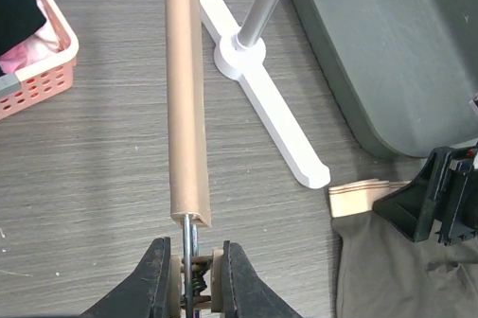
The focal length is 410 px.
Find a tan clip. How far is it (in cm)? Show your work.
Position in the image: (184, 19)
Opposite edges: (168, 101), (203, 100)
Span in the image = sqrt((203 - 168)^2 + (101 - 100)^2) = 35 px
True span ≈ 1.2 cm
Depth = focal length * true span / span in the image = 410 * 1.2 / 35 = 14.1 cm
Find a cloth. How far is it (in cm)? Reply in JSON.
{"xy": [424, 284], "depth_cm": 49.6}
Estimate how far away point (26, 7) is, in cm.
37.3
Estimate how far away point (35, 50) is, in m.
0.40
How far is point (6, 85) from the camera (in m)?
0.35
